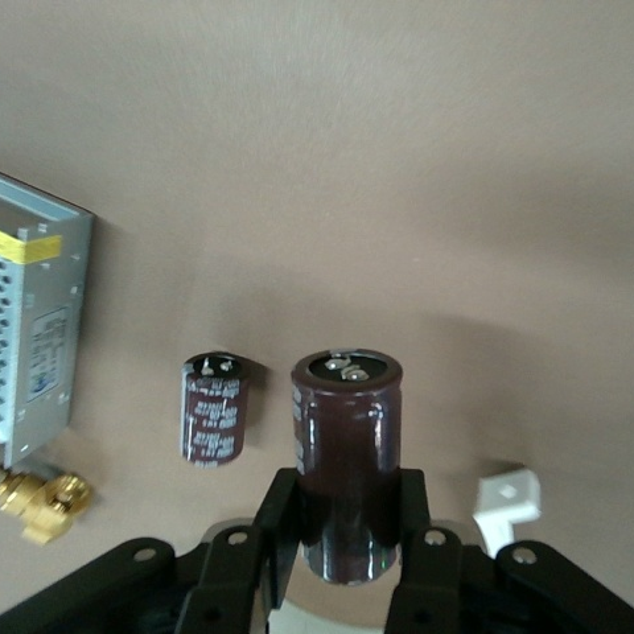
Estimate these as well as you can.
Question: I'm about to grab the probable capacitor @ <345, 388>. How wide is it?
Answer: 2.8 cm

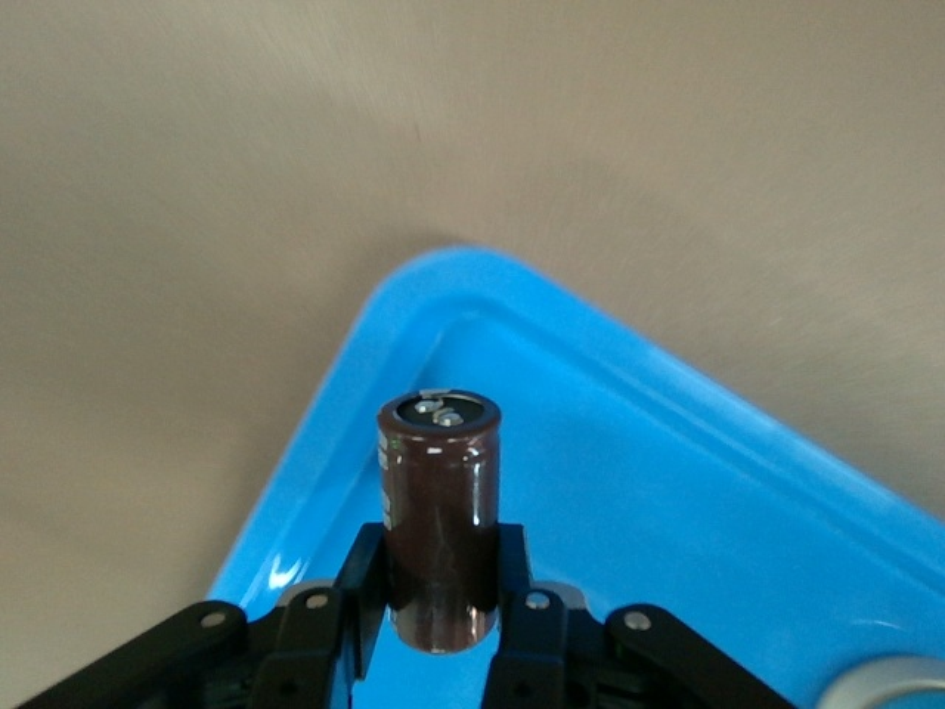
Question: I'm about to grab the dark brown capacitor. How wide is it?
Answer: 2.7 cm

